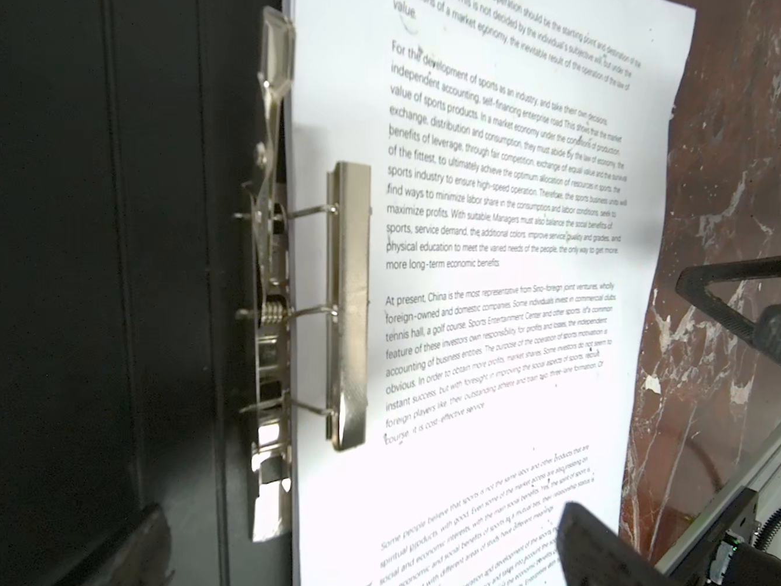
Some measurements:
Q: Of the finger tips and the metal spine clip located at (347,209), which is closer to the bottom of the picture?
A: the finger tips
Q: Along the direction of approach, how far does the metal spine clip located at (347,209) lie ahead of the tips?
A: 3.6 centimetres
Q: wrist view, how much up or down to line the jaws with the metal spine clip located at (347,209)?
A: up by 6.3 centimetres
